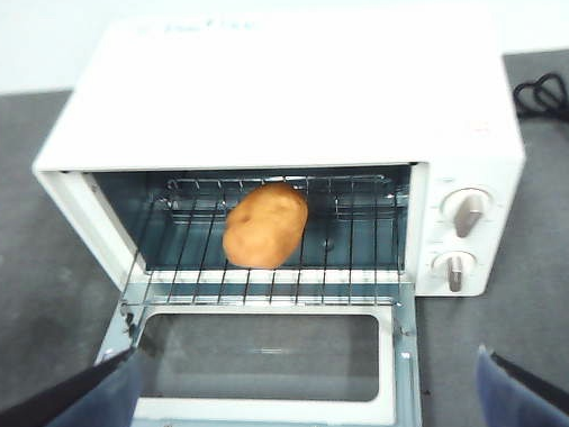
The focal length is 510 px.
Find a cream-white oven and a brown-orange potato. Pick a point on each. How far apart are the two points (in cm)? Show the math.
Cream-white oven: pixel (286, 84), depth: about 41.6 cm
Brown-orange potato: pixel (265, 226), depth: about 42.1 cm
Offset in the image plane: about 11.7 cm
Depth offset = 42.1 - 41.6 = 0.5 cm
Straight-line distance = sqrt(offset in the image plane^2 + depth offset^2) = sqrt(11.7^2 + 0.5^2) = 11.7 cm
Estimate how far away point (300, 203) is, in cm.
44.5
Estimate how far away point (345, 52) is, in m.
0.440
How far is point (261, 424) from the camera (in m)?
0.412
